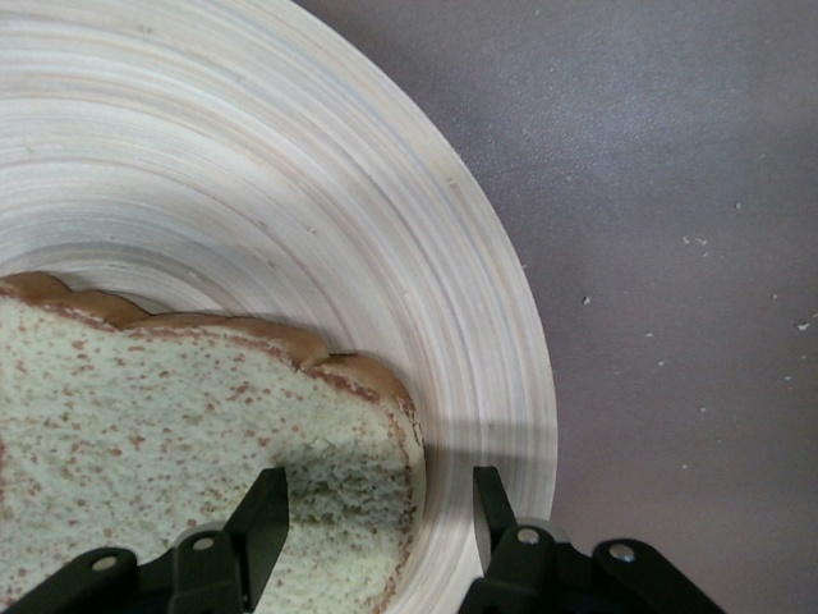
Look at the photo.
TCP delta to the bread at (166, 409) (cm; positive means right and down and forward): -6.4, -3.0, -0.9
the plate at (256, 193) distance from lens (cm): 14.6
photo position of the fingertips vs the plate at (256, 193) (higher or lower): lower
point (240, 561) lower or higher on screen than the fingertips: lower
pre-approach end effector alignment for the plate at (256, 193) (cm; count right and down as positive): -3.5, -9.5
